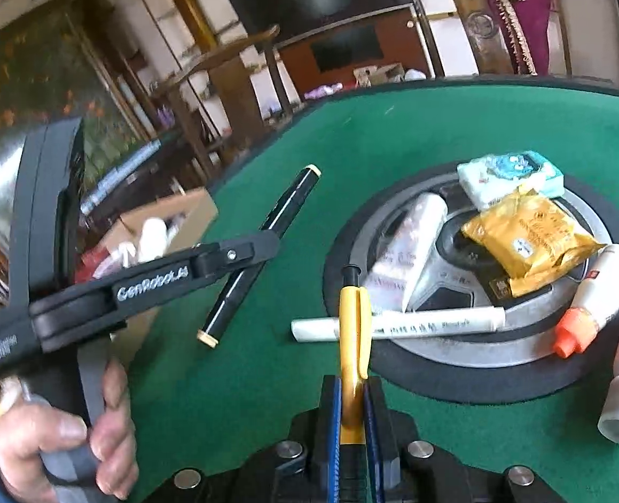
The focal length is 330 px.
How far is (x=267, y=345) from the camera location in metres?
0.217

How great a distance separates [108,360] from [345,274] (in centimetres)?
13.0

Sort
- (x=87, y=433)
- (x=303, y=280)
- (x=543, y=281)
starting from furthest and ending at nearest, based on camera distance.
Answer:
(x=303, y=280) → (x=543, y=281) → (x=87, y=433)

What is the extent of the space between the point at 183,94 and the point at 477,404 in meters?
3.669

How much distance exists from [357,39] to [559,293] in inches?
90.99

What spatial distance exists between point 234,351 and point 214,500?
0.569ft

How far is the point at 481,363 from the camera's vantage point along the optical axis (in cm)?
14.2

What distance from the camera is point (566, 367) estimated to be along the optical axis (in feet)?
0.385

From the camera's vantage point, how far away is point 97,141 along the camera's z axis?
2.556 metres

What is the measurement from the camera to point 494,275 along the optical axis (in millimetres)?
176

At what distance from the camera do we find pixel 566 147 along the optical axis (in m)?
0.244

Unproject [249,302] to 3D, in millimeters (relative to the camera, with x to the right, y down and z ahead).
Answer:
(-49, 40, 261)

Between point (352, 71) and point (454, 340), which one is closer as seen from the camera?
point (454, 340)

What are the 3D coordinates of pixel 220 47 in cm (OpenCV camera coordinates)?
(-26.3, -58.8, 78.1)

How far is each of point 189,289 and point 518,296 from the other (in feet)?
0.563

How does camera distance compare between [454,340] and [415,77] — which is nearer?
[454,340]

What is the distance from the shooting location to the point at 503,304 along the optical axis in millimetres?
159

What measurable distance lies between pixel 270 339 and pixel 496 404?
15.0 cm

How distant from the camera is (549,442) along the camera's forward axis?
0.321 ft

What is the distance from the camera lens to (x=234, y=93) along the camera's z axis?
2.874ft

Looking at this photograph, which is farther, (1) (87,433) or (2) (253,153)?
(2) (253,153)

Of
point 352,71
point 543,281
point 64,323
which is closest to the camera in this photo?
point 64,323

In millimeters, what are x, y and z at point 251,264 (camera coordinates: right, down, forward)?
(-35, 7, 193)
